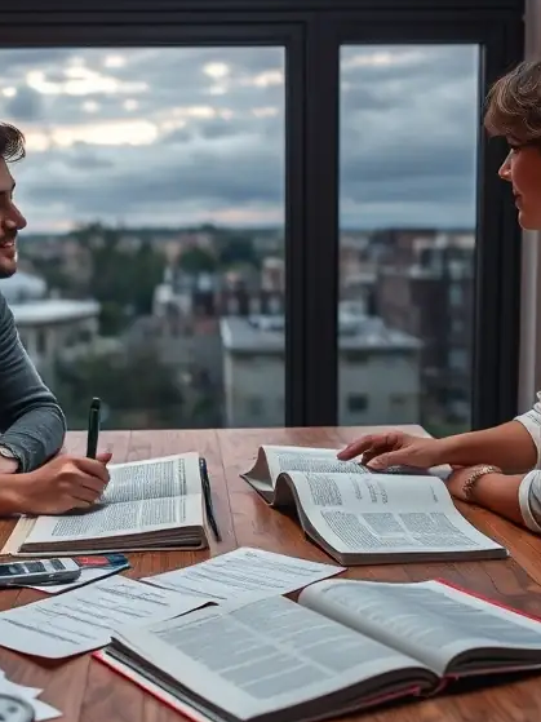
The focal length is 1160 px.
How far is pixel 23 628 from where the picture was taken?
117 cm

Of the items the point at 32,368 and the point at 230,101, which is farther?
the point at 230,101

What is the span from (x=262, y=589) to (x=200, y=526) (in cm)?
24

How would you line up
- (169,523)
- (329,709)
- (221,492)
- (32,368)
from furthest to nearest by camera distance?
(32,368)
(221,492)
(169,523)
(329,709)

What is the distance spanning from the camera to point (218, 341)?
3.58 m

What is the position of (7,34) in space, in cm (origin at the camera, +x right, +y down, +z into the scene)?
(-77, -95, 335)

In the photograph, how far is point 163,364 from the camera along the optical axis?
3567 mm

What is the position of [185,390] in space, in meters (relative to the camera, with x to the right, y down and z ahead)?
(-0.26, 0.09, 3.58)

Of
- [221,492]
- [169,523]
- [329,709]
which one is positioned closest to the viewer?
[329,709]

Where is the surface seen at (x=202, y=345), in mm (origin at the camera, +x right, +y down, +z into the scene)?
(-212, -48, 3578)

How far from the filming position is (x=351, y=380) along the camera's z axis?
360cm

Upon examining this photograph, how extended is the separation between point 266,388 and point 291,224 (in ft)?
1.68

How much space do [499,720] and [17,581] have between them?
0.59m

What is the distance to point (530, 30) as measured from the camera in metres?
3.43

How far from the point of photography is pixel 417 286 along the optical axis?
360cm

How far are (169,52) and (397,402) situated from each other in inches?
49.9

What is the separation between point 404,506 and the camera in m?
1.65

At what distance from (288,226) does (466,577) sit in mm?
2234

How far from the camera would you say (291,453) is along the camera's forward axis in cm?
196

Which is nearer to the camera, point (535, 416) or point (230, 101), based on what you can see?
point (535, 416)

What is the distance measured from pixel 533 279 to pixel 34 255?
148 centimetres

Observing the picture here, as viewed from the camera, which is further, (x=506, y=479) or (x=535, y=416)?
(x=535, y=416)

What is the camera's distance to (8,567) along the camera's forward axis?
1.35 m
